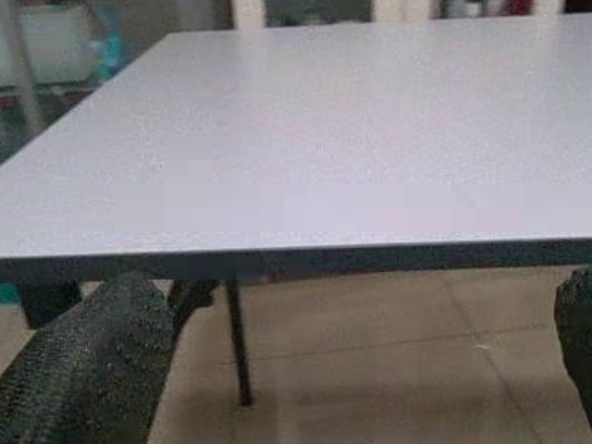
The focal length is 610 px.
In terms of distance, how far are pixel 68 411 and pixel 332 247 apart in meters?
0.275

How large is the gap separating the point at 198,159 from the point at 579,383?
0.396 metres

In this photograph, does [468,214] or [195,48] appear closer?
[468,214]

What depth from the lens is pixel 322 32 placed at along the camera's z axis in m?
0.836

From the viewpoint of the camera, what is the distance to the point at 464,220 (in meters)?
0.347

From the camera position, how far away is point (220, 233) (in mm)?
354

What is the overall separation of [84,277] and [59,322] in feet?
0.970

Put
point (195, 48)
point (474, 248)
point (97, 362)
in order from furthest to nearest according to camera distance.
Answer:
point (195, 48) → point (474, 248) → point (97, 362)

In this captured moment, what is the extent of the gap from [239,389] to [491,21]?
0.761 metres

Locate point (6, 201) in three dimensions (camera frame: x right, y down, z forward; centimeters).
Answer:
(-19.8, -1.4, 42.2)

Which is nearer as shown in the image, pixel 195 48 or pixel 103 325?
pixel 103 325

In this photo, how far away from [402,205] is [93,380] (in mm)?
313

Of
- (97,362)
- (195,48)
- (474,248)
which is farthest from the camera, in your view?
(195,48)

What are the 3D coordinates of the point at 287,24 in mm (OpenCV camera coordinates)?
(-17, -404, 1271)

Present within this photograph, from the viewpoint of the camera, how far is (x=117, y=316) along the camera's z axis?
3.26 inches

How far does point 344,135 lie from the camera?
1.579 ft

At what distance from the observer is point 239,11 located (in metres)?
1.221

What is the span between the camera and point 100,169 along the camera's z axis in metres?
0.461

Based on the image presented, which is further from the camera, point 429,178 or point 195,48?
point 195,48

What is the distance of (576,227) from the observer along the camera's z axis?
0.332 meters

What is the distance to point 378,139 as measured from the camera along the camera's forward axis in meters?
0.471

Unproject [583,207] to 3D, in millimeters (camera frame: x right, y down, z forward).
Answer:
(170, -9, 354)

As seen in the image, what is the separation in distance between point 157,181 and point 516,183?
0.242 m
